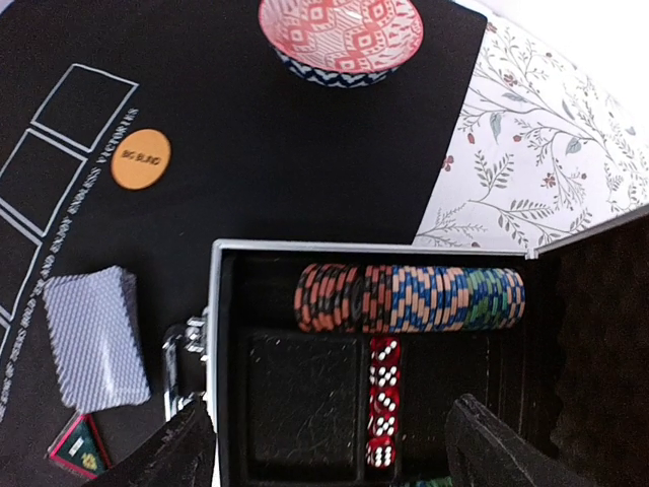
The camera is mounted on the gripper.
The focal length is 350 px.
depth from camera for the surface at (x=124, y=419)
Answer: about 19.0 cm
What's the distance to the surface at (x=589, y=195) from the camera position?
Answer: about 26.1 cm
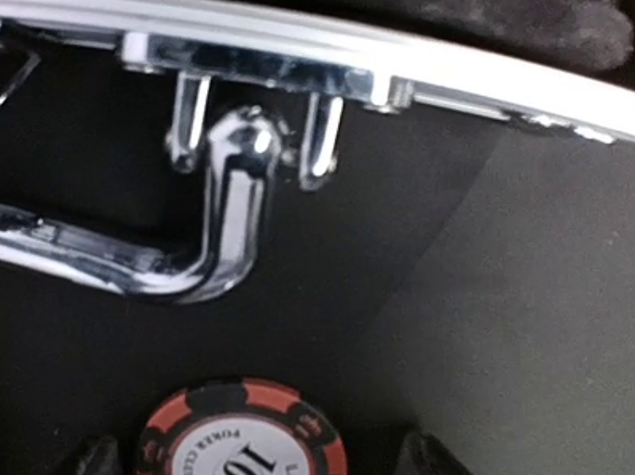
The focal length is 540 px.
depth from camera for the surface at (x=197, y=434)
Answer: about 9.3 cm
What's the distance to the surface at (x=624, y=5) from the camera position?
Answer: about 6.3 cm
